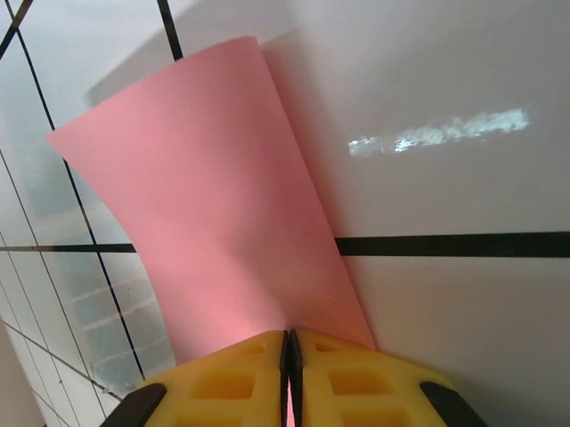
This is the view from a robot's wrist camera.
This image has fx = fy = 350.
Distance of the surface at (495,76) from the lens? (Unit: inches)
2 in.

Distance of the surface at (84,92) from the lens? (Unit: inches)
5 in.

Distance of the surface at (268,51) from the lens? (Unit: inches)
3 in.

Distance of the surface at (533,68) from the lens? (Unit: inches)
2 in.

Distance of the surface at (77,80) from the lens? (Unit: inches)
5 in.

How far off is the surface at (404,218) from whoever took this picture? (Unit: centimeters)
6 cm.

